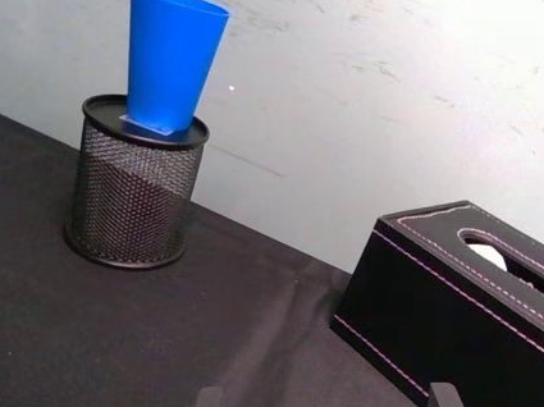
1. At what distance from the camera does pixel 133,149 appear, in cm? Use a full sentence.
From the viewpoint of this photo, pixel 133,149 is 32cm away.
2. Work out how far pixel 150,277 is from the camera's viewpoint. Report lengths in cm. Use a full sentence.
The distance from the camera to pixel 150,277 comes out to 36cm.
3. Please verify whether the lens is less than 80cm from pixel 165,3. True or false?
true
